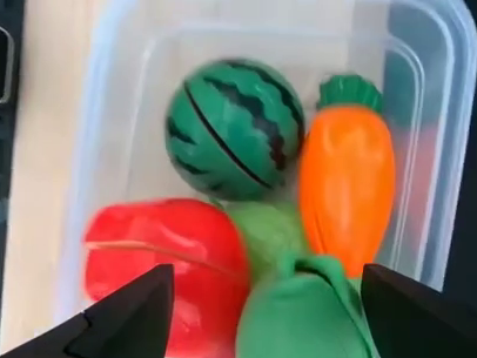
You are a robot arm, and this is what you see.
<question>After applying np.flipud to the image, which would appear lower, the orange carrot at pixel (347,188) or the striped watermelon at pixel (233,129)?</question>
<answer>The striped watermelon.</answer>
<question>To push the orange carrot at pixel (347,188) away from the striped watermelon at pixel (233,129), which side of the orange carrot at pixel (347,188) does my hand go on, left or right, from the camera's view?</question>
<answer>Left.</answer>
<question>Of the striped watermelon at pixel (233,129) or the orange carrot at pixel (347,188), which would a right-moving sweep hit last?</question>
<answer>The orange carrot.</answer>
